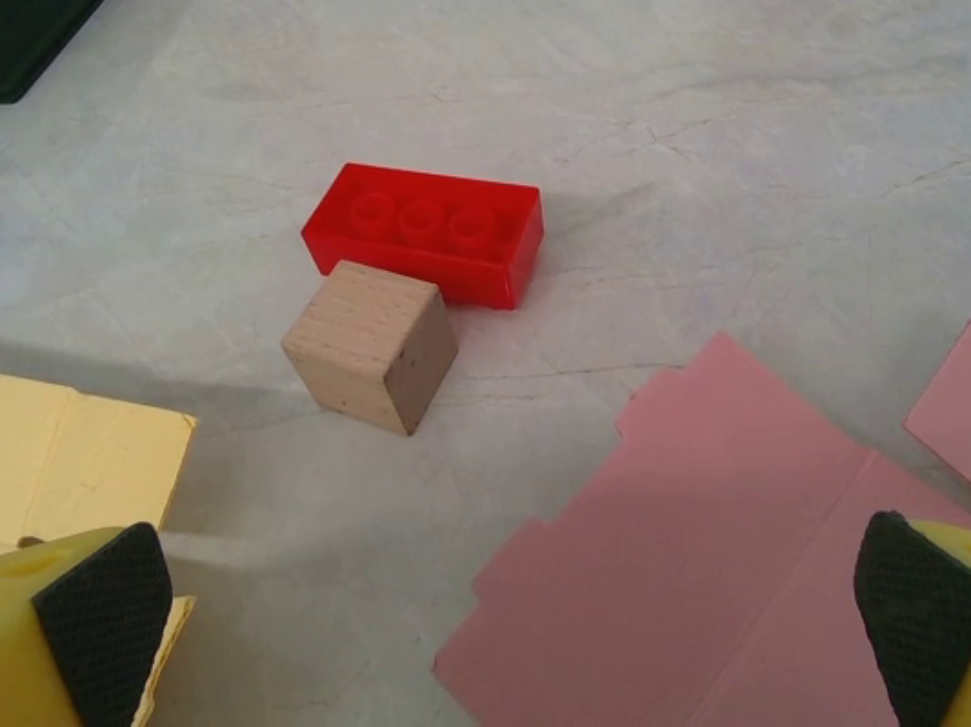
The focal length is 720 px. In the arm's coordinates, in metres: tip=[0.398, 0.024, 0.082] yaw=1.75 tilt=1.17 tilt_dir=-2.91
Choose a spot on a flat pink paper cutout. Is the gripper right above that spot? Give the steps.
Flat pink paper cutout: at (746, 564)
Where the gripper would land: (546, 670)
Gap right in the picture: about 0.041 m
Gap up in the picture: about 0.019 m
Picture right, in the arm's axes = (cos(yaw), sin(yaw)) = (cos(1.75), sin(1.75)) = (-0.178, 0.984)
Picture up, in the arm's axes = (-sin(yaw), cos(yaw)) = (-0.984, -0.178)
Move = gap right * picture right + gap up * picture up = 0.041 * (-0.178, 0.984) + 0.019 * (-0.984, -0.178) = (-0.026, 0.037) m
New position = tip + move = (0.398, 0.024) + (-0.026, 0.037) = (0.372, 0.061) m
Distance to move = sqrt((-0.026)^2 + 0.037^2) = 0.045 m
Lined up (within 0.02 m)? 0.045 >= 0.02, so no
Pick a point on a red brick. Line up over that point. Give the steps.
Red brick: at (422, 229)
Where the gripper would land: (546, 670)
Gap right in the picture: about -0.030 m
Gap up in the picture: about 0.110 m
Picture right, in the arm's axes = (cos(yaw), sin(yaw)) = (cos(1.75), sin(1.75)) = (-0.178, 0.984)
Picture up, in the arm's axes = (-sin(yaw), cos(yaw)) = (-0.984, -0.178)
Move = gap right * picture right + gap up * picture up = -0.030 * (-0.178, 0.984) + 0.110 * (-0.984, -0.178) = (-0.103, -0.049) m
New position = tip + move = (0.398, 0.024) + (-0.103, -0.049) = (0.295, -0.025) m
Distance to move = sqrt((-0.103)^2 + (-0.049)^2) = 0.114 m
Lined up before moving (within 0.02 m)? 0.114 >= 0.02, so no
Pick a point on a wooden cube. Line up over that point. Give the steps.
Wooden cube: at (370, 344)
Where the gripper would land: (546, 670)
Gap right in the picture: about -0.039 m
Gap up in the picture: about 0.067 m
Picture right, in the arm's axes = (cos(yaw), sin(yaw)) = (cos(1.75), sin(1.75)) = (-0.178, 0.984)
Picture up, in the arm's axes = (-sin(yaw), cos(yaw)) = (-0.984, -0.178)
Move = gap right * picture right + gap up * picture up = -0.039 * (-0.178, 0.984) + 0.067 * (-0.984, -0.178) = (-0.059, -0.050) m
New position = tip + move = (0.398, 0.024) + (-0.059, -0.050) = (0.339, -0.026) m
Distance to move = sqrt((-0.059)^2 + (-0.050)^2) = 0.077 m
Lined up before moving (within 0.02 m)? 0.077 >= 0.02, so no
